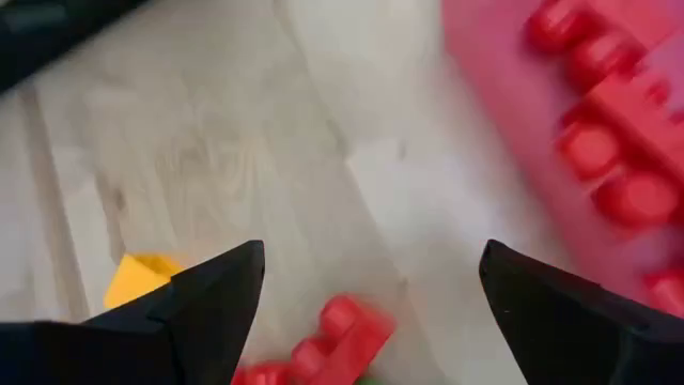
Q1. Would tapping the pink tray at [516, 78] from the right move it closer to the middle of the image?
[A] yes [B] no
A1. [A] yes

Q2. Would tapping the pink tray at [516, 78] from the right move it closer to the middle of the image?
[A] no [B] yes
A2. [B] yes

